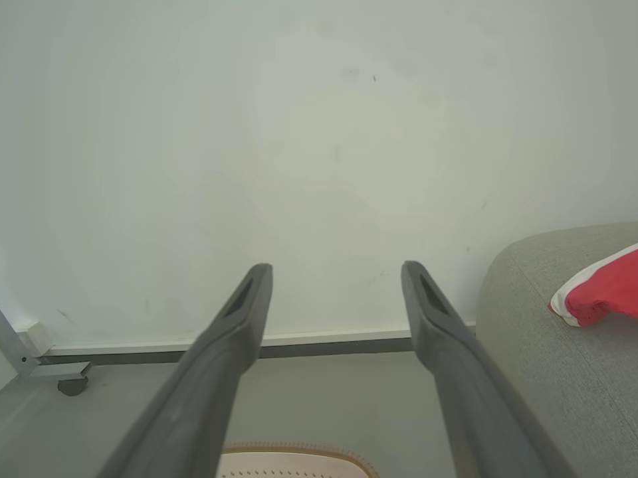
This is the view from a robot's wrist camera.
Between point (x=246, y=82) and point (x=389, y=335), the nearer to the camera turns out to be point (x=246, y=82).
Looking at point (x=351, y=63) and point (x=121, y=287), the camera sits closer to point (x=351, y=63).
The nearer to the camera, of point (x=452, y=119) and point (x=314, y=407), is point (x=452, y=119).
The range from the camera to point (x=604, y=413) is 25.1 cm.
